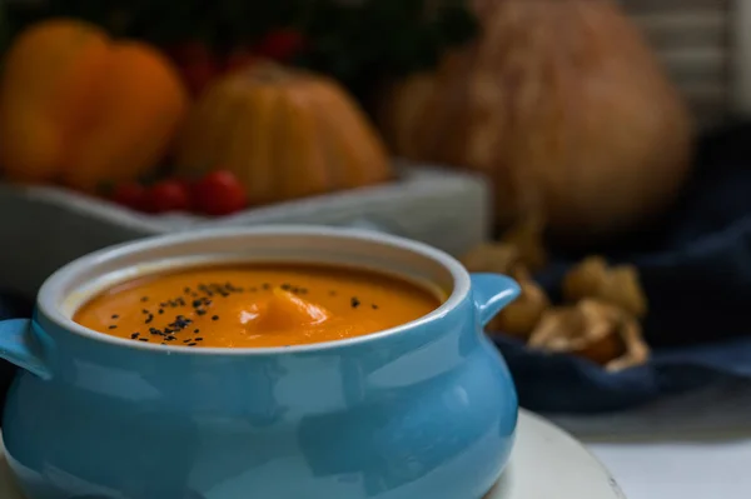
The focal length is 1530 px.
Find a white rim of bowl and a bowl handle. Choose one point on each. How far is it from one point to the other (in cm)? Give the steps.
White rim of bowl: at (164, 240), depth: about 47.8 cm
Bowl handle: at (492, 294), depth: about 46.1 cm
Difference across the image: about 10.3 cm
Depth difference = 47.8 - 46.1 = 1.7 cm
Total distance = sqrt(difference across the image^2 + depth difference^2) = sqrt(10.3^2 + 1.7^2) = 10.4 cm
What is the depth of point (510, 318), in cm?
59.5
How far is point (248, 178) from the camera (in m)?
0.647
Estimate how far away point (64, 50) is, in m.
0.656
